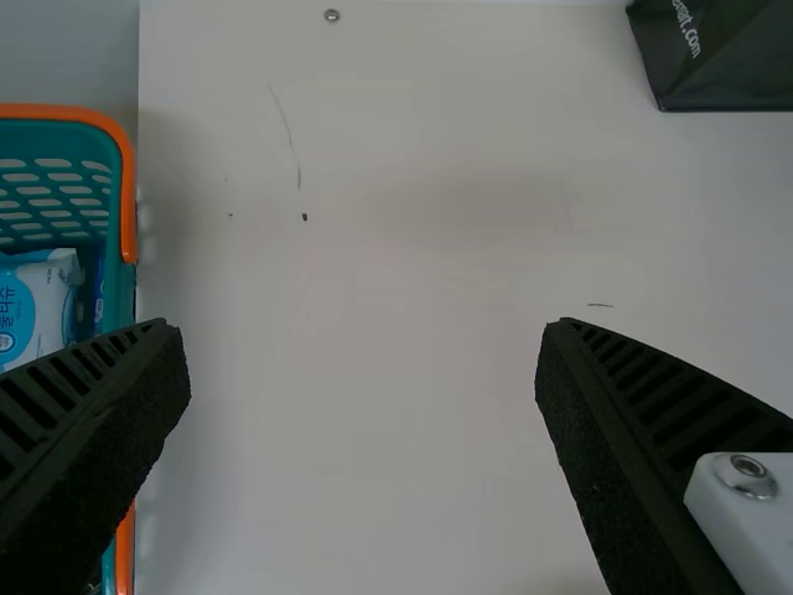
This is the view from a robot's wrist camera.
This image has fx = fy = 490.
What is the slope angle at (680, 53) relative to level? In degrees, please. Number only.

82

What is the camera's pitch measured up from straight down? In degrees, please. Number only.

17

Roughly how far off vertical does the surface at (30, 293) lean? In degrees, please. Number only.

73

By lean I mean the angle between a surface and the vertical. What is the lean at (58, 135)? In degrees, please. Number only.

11

